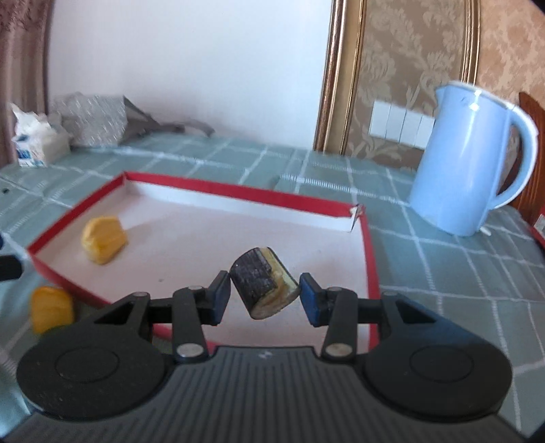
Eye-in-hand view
1. Estimate how far pixel (359, 146) lies from pixel (58, 121) in the physical scene.
Options: 78.5 cm | 16.3 cm | 7.4 cm | 35.8 cm
78.5 cm
2. What's the camera's distance to pixel (146, 213)?
Options: 15.3 cm | 29.4 cm
29.4 cm
3. Please tell me the depth of pixel (58, 121) as seen from the camera.
Options: 45.0 cm | 8.4 cm | 14.7 cm | 25.7 cm
45.0 cm
4. Can you estimate how far pixel (344, 274) is from pixel (102, 177)?
Options: 24.3 cm | 40.8 cm
40.8 cm
5. Please report the distance between the lens and pixel (294, 177).
Options: 22.0 cm | 42.8 cm
42.8 cm
6. How far from the camera would you say pixel (424, 107) is?
Options: 21.2 cm | 51.4 cm | 33.0 cm
51.4 cm
